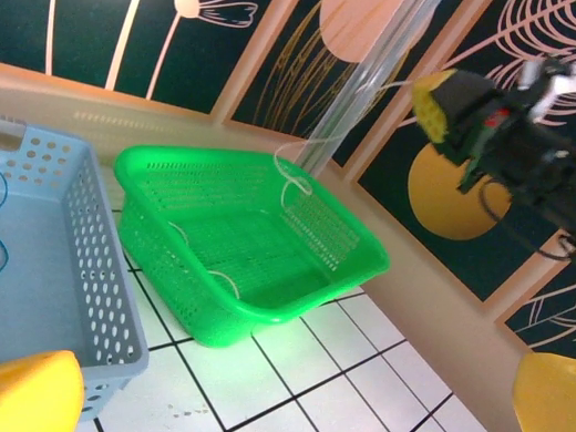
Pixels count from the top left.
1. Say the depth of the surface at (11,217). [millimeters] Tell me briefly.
It's about 440 mm away.
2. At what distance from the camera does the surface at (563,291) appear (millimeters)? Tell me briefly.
627 mm from the camera.
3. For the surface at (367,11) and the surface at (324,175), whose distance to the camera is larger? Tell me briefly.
The surface at (324,175).
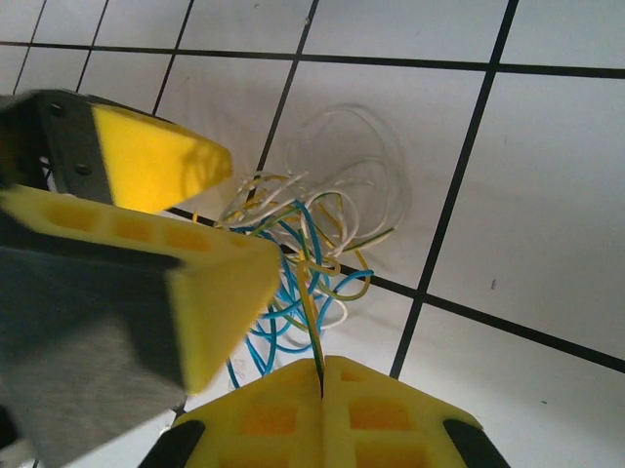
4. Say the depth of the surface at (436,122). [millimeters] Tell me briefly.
It's about 167 mm away.
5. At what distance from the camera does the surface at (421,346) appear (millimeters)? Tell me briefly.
154 mm from the camera.
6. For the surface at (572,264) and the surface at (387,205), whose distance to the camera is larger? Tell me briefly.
The surface at (387,205).
